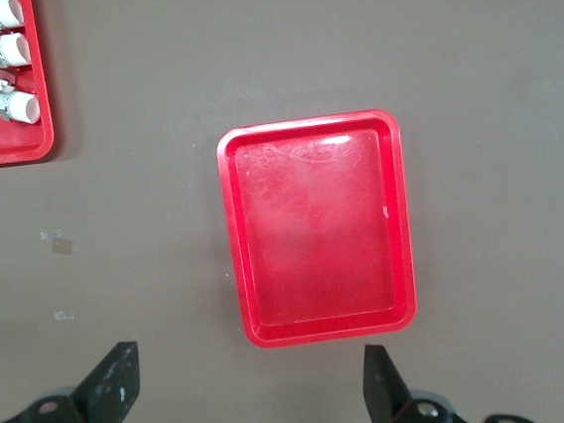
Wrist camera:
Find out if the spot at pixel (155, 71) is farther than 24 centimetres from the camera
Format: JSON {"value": true}
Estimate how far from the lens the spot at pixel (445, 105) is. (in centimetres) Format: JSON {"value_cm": 57.5}
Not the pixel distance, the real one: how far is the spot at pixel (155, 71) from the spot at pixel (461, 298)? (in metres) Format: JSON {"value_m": 0.585}
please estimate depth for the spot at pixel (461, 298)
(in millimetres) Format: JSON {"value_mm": 608}
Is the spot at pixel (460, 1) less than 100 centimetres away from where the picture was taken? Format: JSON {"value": true}
